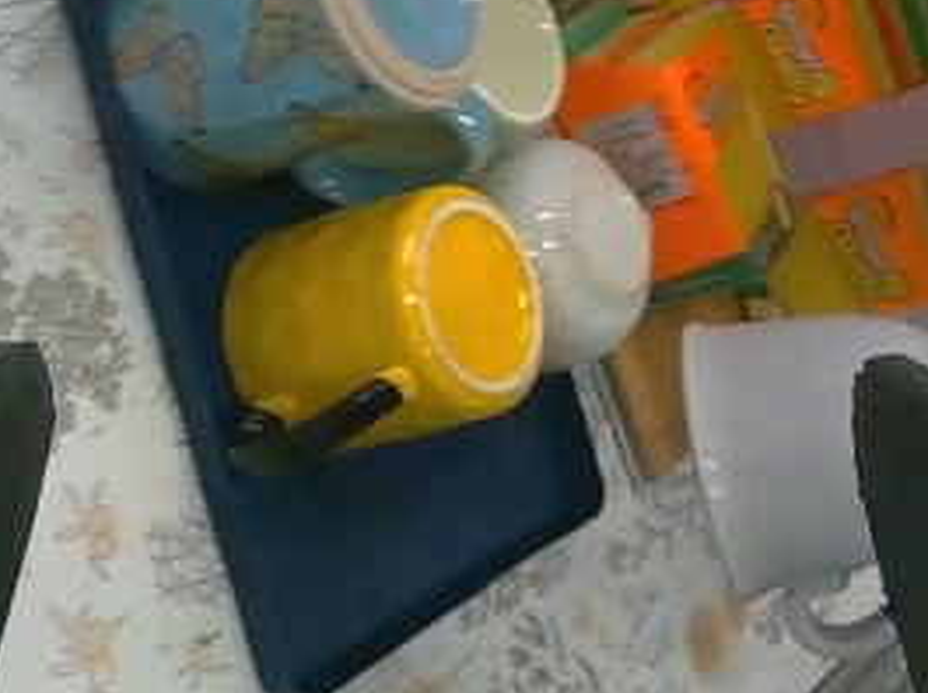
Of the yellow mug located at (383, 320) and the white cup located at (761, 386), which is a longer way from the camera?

the yellow mug

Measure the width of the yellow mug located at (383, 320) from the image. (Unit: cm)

11.2 centimeters

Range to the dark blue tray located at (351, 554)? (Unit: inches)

20.4 inches

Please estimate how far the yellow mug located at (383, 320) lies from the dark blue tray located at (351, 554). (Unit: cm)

11.5 centimeters

